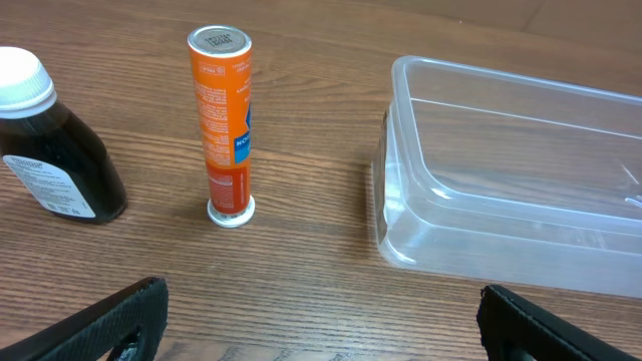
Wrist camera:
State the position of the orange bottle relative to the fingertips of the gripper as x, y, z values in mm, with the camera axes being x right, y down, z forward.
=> [-44, -94, 46]
